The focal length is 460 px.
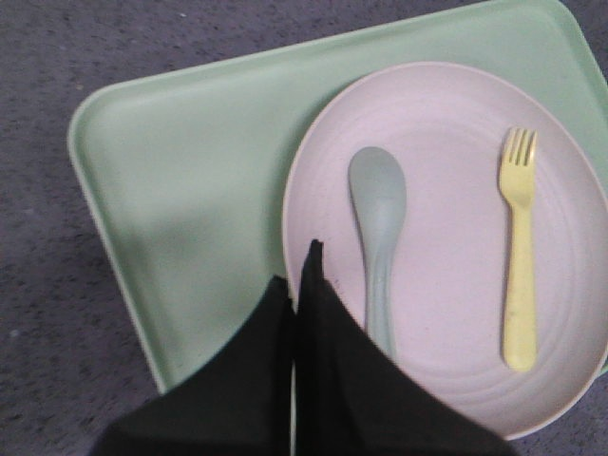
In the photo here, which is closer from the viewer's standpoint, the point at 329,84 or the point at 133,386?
the point at 133,386

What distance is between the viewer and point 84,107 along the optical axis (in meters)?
0.247

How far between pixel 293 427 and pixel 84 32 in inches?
9.86

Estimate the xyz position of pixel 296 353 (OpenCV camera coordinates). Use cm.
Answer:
(-0.2, 3.5, 11.0)

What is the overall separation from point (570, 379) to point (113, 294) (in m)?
0.265

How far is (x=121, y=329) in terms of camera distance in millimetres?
242

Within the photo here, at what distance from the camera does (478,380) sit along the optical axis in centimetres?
28.3

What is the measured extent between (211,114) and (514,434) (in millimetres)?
247

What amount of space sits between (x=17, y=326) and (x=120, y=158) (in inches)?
3.85

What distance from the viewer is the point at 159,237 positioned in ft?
0.836

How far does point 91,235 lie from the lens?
9.74 inches

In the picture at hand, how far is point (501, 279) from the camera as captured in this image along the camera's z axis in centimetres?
30.7

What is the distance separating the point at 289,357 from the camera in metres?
0.102

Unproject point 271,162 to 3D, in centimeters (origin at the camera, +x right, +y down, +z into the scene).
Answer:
(-2.0, -2.7, 28.1)

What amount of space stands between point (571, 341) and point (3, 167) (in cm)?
34.3

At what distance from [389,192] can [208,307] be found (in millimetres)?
124

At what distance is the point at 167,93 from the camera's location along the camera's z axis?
271mm

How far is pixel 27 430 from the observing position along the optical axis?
0.223m

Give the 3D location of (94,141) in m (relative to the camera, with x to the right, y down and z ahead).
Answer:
(-0.113, -0.035, 0.252)

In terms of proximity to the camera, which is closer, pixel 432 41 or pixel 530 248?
pixel 530 248

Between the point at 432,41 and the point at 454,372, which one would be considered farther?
the point at 432,41

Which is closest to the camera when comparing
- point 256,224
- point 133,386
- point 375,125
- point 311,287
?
point 311,287

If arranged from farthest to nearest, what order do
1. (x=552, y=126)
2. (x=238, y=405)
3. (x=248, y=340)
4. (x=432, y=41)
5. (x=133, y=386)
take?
1. (x=432, y=41)
2. (x=552, y=126)
3. (x=133, y=386)
4. (x=248, y=340)
5. (x=238, y=405)
